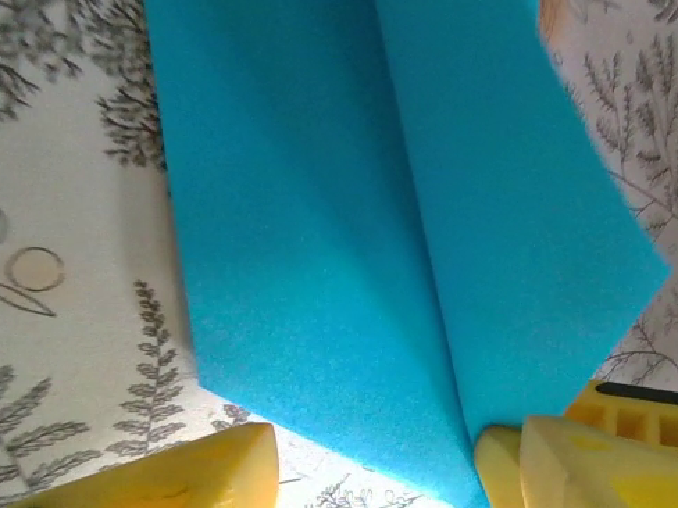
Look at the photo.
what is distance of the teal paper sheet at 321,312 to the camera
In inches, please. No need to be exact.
5
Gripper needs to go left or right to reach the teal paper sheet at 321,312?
left
